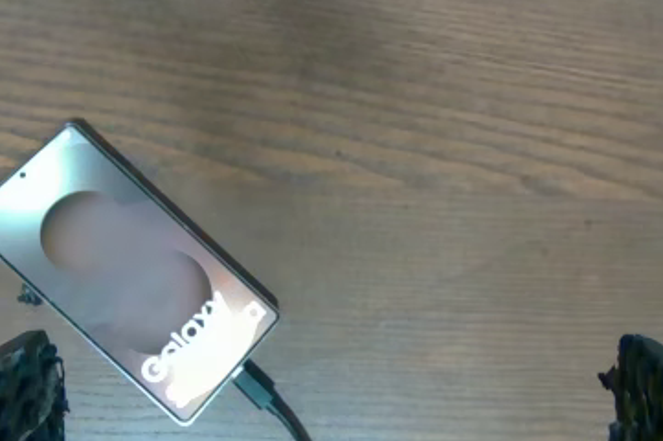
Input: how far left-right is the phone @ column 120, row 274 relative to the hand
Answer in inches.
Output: left 5.1 inches
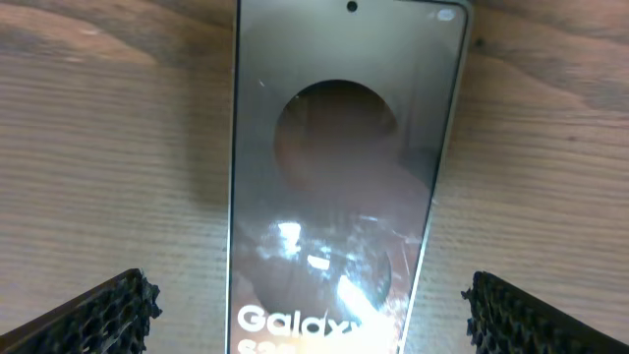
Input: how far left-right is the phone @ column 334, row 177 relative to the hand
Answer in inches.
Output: right 0.3 inches
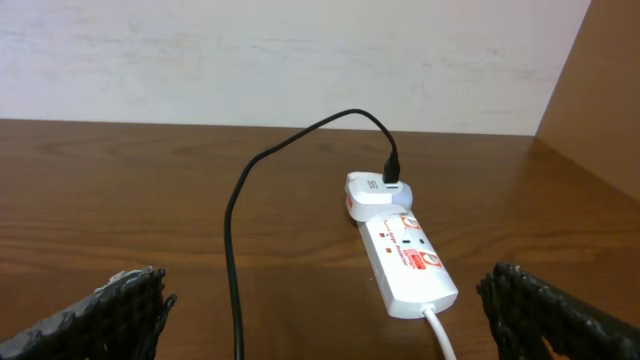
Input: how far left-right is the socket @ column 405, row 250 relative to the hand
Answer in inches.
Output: right 3.3 inches
